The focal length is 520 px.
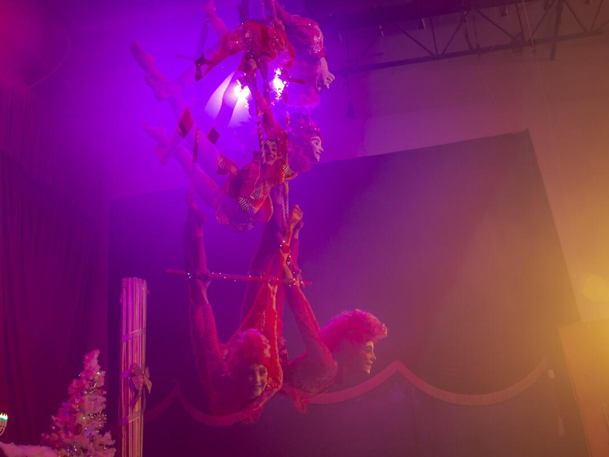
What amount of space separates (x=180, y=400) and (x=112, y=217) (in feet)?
7.71

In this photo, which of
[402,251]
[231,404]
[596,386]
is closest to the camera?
[231,404]

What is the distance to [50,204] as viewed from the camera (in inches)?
218

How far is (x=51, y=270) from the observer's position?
17.6ft

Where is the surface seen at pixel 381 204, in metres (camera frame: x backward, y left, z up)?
(-5.70, -0.84, 0.26)

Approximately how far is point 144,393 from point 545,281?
3.83m

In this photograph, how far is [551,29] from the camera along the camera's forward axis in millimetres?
6054

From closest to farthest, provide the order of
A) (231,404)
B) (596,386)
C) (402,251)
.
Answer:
(231,404)
(596,386)
(402,251)

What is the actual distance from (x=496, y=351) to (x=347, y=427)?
1.60 meters

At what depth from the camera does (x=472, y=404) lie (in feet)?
16.1

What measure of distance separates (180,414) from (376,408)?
2.04 metres

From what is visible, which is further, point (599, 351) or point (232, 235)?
point (232, 235)

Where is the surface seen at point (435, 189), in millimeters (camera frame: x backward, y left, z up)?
(-5644, -1408, 420)

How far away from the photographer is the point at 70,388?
13.2 feet

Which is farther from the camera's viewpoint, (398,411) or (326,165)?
(326,165)

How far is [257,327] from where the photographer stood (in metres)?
3.29

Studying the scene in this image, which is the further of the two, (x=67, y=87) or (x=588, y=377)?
(x=67, y=87)

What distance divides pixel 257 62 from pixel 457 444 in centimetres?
382

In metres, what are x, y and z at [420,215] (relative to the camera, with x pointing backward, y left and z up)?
(-5.58, -1.24, 0.14)

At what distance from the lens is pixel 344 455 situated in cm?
496

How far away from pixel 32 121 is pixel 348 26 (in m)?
3.39

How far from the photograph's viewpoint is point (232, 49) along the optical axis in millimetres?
2945

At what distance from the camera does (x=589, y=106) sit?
5873mm
